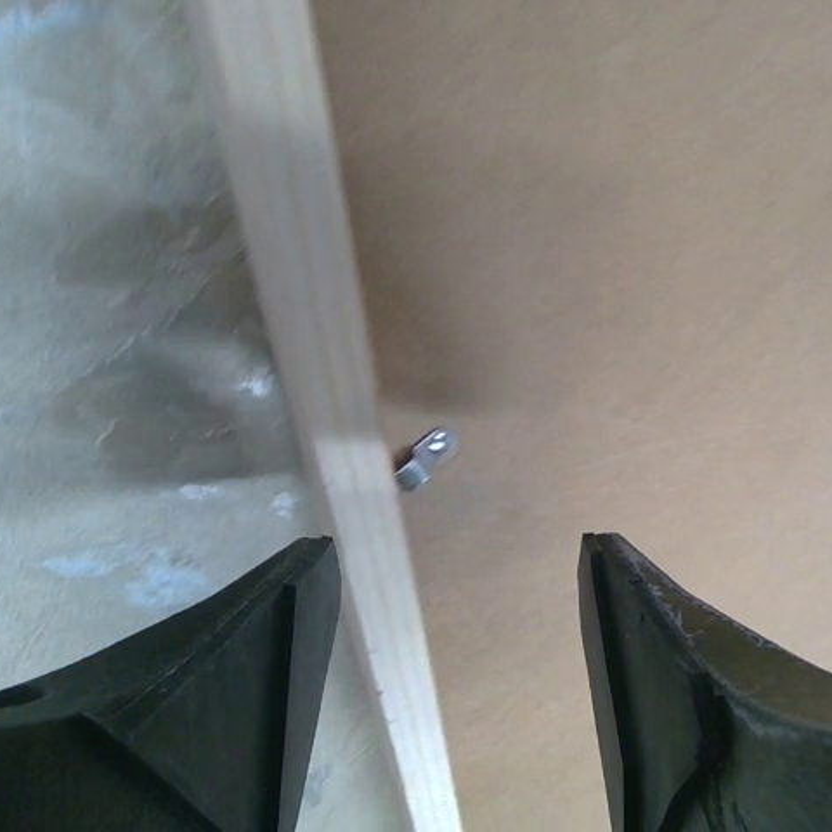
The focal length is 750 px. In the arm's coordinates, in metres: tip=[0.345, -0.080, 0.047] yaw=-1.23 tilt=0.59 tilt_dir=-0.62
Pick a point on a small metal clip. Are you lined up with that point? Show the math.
Small metal clip: pixel (430, 451)
Going straight down, the gripper lands at: (402, 475)
Gap right in the picture ≈ 0.008 m
Gap up in the picture ≈ 0.005 m
Picture right, in the arm's axes = (cos(yaw), sin(yaw)) = (cos(-1.23), sin(-1.23)) = (0.334, -0.942)
Picture up, in the arm's axes = (-sin(yaw), cos(yaw)) = (0.942, 0.334)
Move = gap right * picture right + gap up * picture up = 0.008 * (0.334, -0.942) + 0.005 * (0.942, 0.334) = (0.007, -0.006) m
New position = tip + move = (0.345, -0.080) + (0.007, -0.006) = (0.352, -0.086) m
Length of the move = sqrt(0.007^2 + (-0.006)^2) = 0.009 m
Lined up (within 0.02 m)? 0.009 < 0.02, so yes
